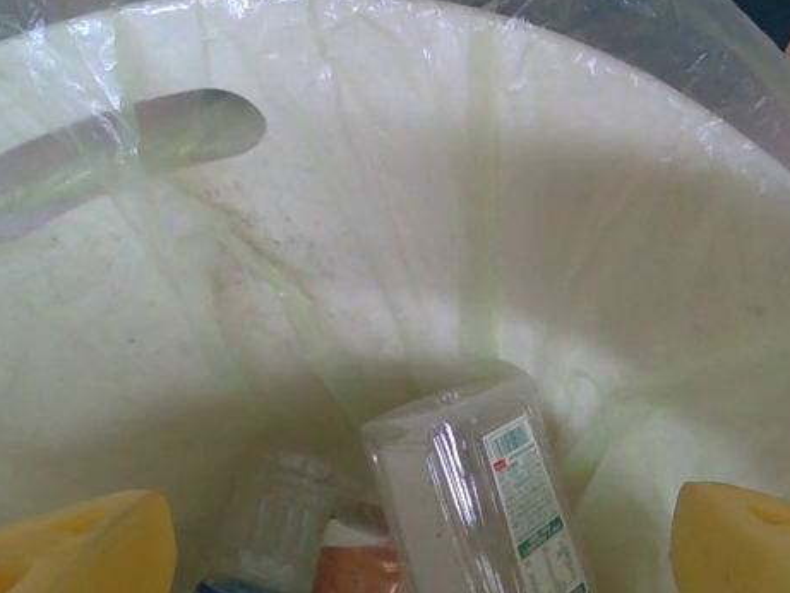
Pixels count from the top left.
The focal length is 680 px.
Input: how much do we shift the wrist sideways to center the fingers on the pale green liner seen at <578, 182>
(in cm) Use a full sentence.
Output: I need to move sideways to line up with the pale green liner seen at <578, 182>, and the move is 3.9 cm to the right.
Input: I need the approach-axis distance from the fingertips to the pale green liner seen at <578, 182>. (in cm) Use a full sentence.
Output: Only counting the approach direction, the pale green liner seen at <578, 182> is forward of the fingertip plane by 8.7 cm.
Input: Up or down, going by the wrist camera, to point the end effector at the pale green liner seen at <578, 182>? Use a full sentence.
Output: In the camera picture, the jaws need to travel toward the pale green liner seen at <578, 182> by going up.
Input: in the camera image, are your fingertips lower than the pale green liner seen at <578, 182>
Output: Yes.
